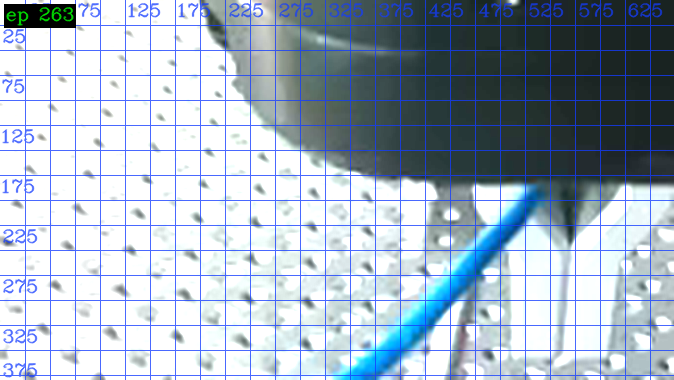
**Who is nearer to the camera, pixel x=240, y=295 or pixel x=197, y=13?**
pixel x=240, y=295

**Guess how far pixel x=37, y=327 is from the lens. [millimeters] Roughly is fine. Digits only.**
377

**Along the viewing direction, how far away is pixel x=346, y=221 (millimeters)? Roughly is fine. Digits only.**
432

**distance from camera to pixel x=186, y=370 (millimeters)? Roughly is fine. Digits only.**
366

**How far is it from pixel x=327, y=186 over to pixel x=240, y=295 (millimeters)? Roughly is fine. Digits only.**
69

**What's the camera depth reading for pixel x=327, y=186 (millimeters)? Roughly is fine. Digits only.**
447

